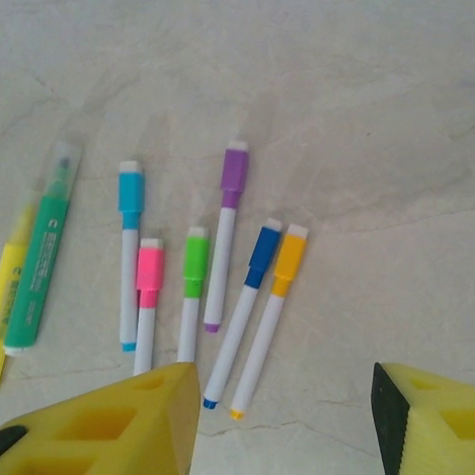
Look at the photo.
Sliding the cyan-capped pen at (130, 263) straight sideways in the image until it meets the purple-capped pen at (222, 243), which direction would it travel: left or right?

right

If a waterline drawn on the image rose steadily from its bottom edge, which of the purple-capped pen at (222, 243) or the orange-capped pen at (266, 324) would it reach first?

the orange-capped pen

A robot computes the horizontal offset from the orange-capped pen at (266, 324) to the cyan-capped pen at (130, 263) in image pixels, with x increasing rightward. Is that offset positive or negative?

negative

Suppose a pointer is wrongly resting on the orange-capped pen at (266, 324) instead of the green-capped pen at (191, 294). To fix it, should it slide right or left in the picture?

left

